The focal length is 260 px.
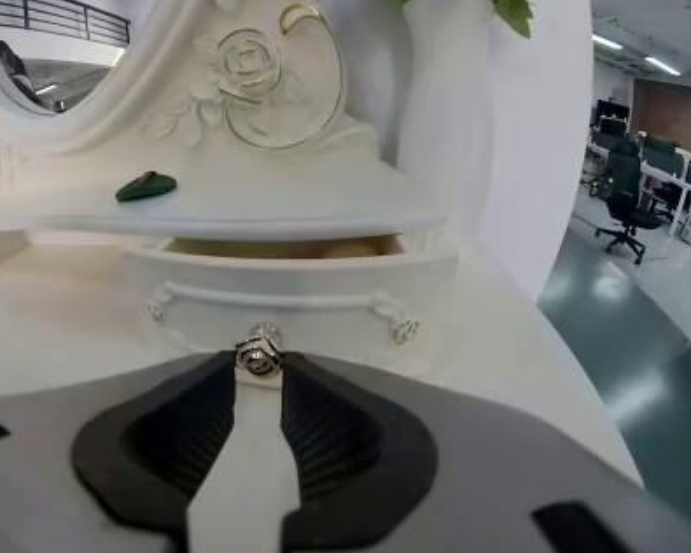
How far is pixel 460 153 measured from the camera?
8.31 inches

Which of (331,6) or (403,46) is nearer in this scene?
(331,6)

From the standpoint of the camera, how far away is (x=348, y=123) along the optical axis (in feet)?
0.75

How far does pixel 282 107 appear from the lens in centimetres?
20.6

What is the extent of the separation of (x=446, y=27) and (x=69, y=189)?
1.471ft

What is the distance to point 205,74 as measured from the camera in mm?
175

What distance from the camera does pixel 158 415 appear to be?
5.8 cm

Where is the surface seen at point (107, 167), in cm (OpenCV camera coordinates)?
(-27.5, -12.4, 20.9)

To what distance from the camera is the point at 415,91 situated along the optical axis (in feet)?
0.66

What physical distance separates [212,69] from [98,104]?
0.445 feet

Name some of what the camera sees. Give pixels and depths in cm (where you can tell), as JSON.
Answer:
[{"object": "small shiny knob", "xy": [259, 349]}, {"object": "drawer", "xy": [282, 293]}, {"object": "white vase", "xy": [448, 93], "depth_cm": 19.0}]

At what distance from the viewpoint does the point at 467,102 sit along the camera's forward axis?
0.19 meters

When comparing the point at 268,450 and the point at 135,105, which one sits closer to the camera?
the point at 268,450

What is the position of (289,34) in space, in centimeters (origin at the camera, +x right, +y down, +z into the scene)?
(-3.5, -21.0, 17.0)

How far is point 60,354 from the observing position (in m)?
0.14

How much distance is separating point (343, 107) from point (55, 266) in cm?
40.0

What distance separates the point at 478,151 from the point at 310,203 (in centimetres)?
15.7
